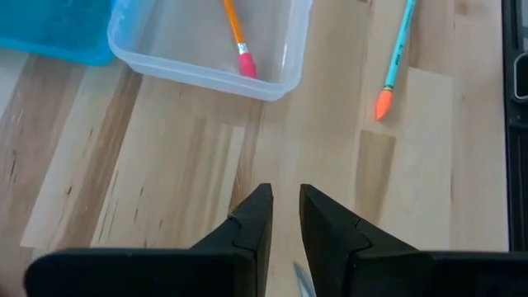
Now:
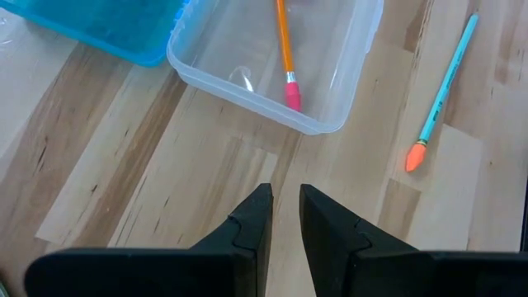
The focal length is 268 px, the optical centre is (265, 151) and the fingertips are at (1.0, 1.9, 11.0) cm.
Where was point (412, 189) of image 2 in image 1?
[386, 136]
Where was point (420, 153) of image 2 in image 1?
[388, 100]
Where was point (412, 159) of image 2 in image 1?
[380, 107]
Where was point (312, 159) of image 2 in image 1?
[279, 124]
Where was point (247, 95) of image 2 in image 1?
[203, 72]
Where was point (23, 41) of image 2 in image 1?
out of view
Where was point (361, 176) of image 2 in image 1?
[332, 132]
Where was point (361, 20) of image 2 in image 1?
out of view
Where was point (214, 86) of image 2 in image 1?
[167, 69]
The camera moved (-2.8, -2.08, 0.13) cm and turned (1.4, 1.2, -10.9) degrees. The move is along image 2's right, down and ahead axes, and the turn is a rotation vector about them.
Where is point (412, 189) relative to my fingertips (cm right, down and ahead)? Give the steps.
In image 1: (386, 136)
Lens distortion: small
With the camera's turn undone = (386, 136) rotated by (-1.4, -1.2, 10.9) degrees = (379, 165)
Parallax in x = 379 - 412 = -33 px
Pixels from centre = 379 - 265 = 114 px
Depth = (focal length · move right - pixels from centre · move ahead) / parallax = (268 · (-2.8) - 114 · 0.13) / (-33) = (-750.4 - 14.82) / (-33) = -765.22 / (-33) = 23.2 cm
Right of the camera = (x - centre x) · depth / focal length = (412 - 265) · 23.2 / 268 = 12.7 cm
Down from the camera = (y - centre y) · depth / focal length = (189 - 151) · 23.2 / 268 = 3.3 cm
From the fingertips = (right, down, depth) - fingertips = (12.7, 3.3, 23.2) - (1.0, 1.9, 11.0) = (11.7, 1.4, 12.2) cm
Would closing now pinch that exact spot? no
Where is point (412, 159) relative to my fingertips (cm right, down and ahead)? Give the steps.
In image 1: (380, 107)
Lens distortion: small
With the camera's turn undone = (380, 107) rotated by (-1.4, -1.2, 10.9) degrees = (379, 136)
Parallax in x = 379 - 412 = -33 px
Pixels from centre = 379 - 265 = 114 px
Depth = (focal length · move right - pixels from centre · move ahead) / parallax = (268 · (-2.8) - 114 · 0.13) / (-33) = (-750.4 - 14.82) / (-33) = -765.22 / (-33) = 23.2 cm
Right of the camera = (x - centre x) · depth / focal length = (412 - 265) · 23.2 / 268 = 12.7 cm
Down from the camera = (y - centre y) · depth / focal length = (159 - 151) · 23.2 / 268 = 0.7 cm
From the fingertips = (right, down, depth) - fingertips = (12.7, 0.7, 23.2) - (1.0, 1.9, 11.0) = (11.7, -1.2, 12.2) cm
Would closing now pinch that exact spot? no
